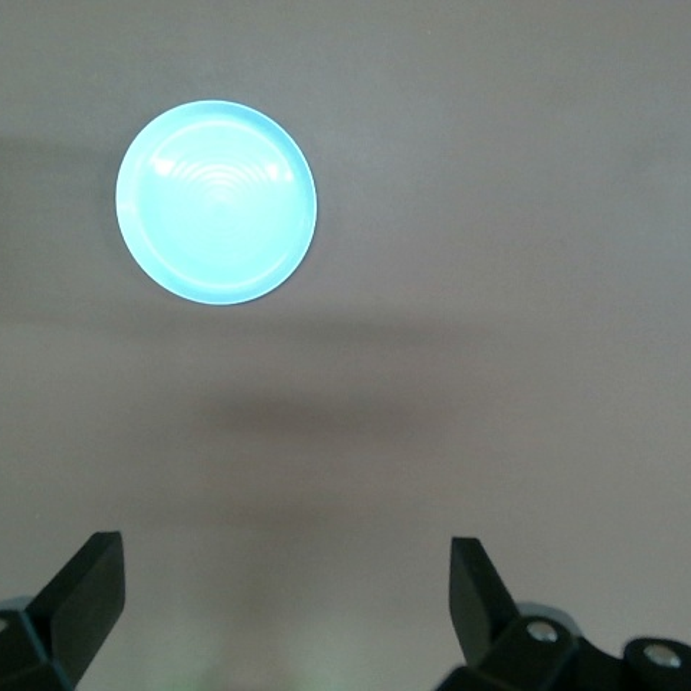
Any idea how wide the plate is, in centimetres? No need to be exact. Just the number.
=> 19
